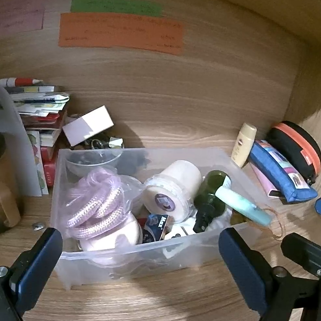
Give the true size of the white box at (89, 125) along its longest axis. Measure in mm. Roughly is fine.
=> 72
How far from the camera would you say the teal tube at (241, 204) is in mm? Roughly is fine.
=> 193
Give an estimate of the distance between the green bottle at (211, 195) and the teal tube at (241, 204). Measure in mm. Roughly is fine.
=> 43
